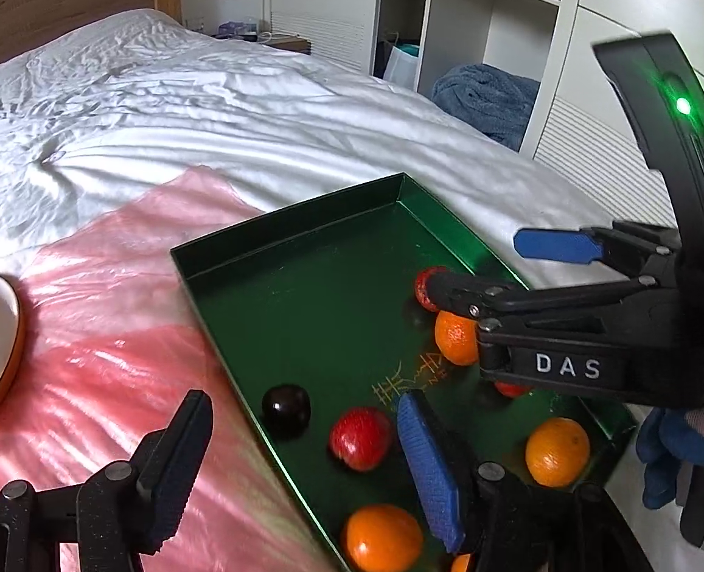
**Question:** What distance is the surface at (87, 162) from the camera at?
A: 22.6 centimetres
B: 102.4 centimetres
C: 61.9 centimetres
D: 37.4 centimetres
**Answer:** D

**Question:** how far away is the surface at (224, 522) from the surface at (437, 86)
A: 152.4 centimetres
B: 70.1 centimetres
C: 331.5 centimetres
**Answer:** A

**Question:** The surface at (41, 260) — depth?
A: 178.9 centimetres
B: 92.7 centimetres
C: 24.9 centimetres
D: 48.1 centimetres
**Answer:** C

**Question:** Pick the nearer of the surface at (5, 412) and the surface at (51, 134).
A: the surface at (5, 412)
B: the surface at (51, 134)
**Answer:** A

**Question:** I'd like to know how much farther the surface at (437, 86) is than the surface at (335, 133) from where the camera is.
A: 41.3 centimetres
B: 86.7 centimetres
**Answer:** B

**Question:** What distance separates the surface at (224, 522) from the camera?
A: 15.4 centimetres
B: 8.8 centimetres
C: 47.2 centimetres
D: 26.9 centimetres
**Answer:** A

